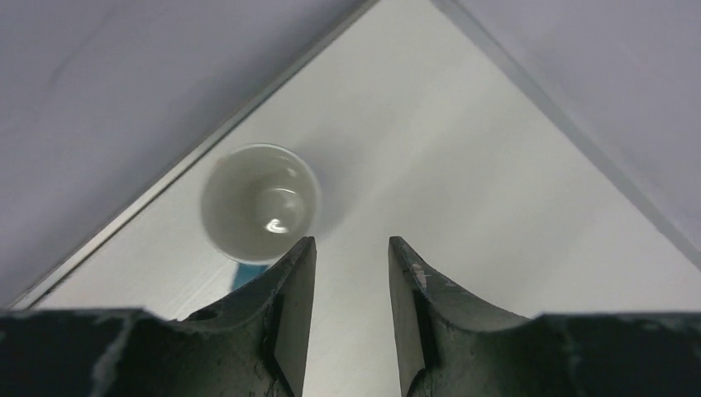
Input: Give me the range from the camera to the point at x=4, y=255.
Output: 11.2 in
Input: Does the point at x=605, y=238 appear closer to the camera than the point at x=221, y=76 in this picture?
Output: No
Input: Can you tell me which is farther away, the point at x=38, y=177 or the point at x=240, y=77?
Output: The point at x=240, y=77
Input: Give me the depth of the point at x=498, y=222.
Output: 14.0 in
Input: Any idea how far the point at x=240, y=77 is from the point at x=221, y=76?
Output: 1.0 in
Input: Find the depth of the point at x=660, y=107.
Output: 11.7 in
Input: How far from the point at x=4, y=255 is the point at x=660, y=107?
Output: 21.7 in
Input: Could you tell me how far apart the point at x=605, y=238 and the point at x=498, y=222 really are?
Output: 4.6 in
